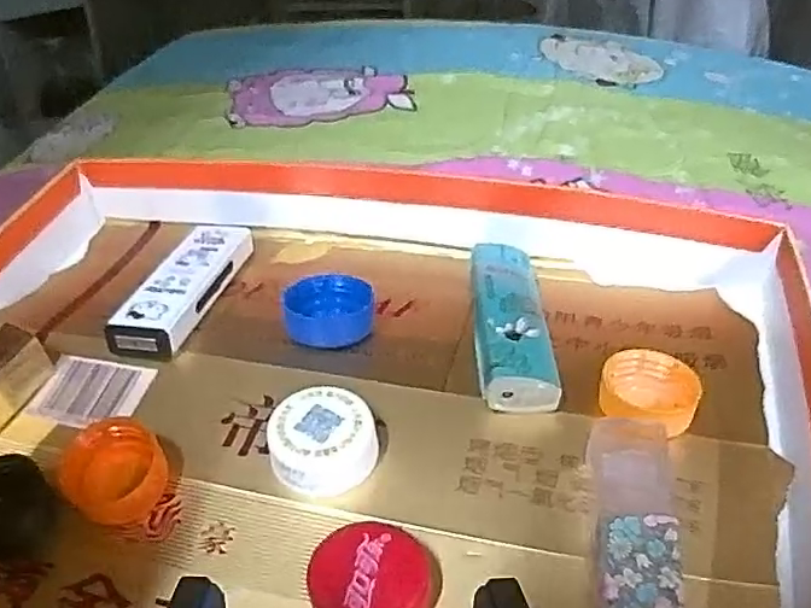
<question>Can you tell me if the white cap at (324, 438) is too wide for a gripper that opens to 7 centimetres? (yes/no)</question>
<answer>No</answer>
<question>From the camera's view, to reach the orange-rimmed tray at (810, 351), which way must the red cap at (372, 583) travel horizontally?</question>
<answer>right</answer>
<question>Should the floral tube be moved right or left so that it lands in the horizontal middle of the photo?</question>
<answer>left</answer>
